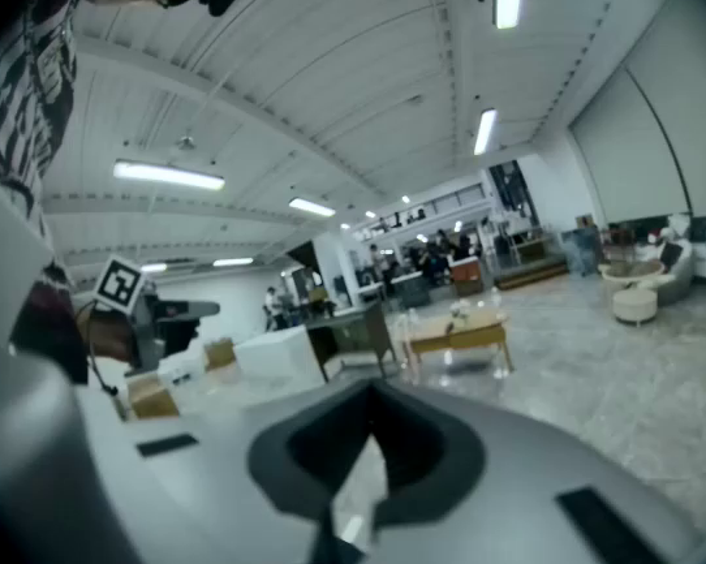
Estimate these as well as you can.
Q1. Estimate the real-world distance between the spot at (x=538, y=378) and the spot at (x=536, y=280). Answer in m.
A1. 2.97 metres

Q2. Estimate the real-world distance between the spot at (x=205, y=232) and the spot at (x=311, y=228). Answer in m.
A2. 2.75 metres

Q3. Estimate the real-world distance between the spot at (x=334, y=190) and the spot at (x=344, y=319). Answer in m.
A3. 2.87 metres

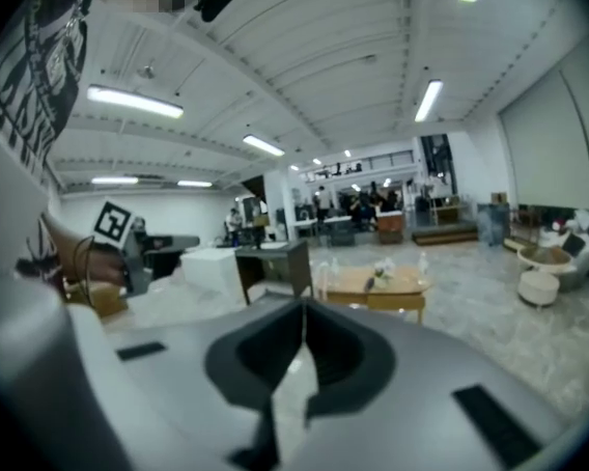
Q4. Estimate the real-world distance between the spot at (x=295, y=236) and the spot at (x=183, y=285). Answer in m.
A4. 3.32 metres

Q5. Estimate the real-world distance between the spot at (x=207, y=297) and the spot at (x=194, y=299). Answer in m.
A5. 0.24 metres

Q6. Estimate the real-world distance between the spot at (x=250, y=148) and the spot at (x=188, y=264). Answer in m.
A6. 3.05 metres

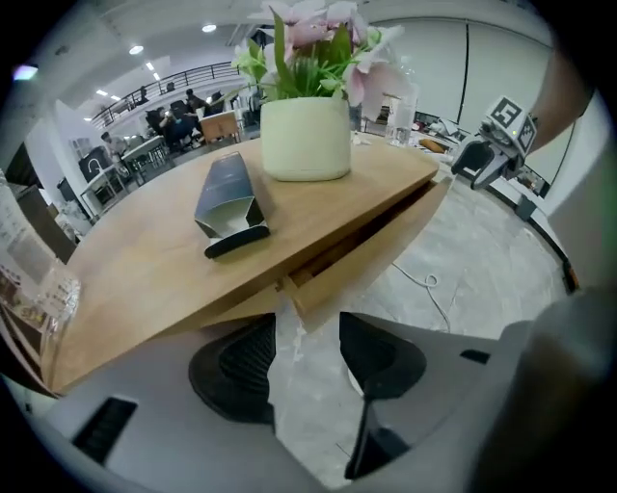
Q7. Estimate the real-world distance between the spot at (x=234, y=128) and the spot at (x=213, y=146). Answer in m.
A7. 0.53 metres

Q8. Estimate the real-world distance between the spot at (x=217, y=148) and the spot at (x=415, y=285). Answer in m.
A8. 3.27 metres

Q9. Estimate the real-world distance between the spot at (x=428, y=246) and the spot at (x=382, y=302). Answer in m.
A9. 0.45 metres

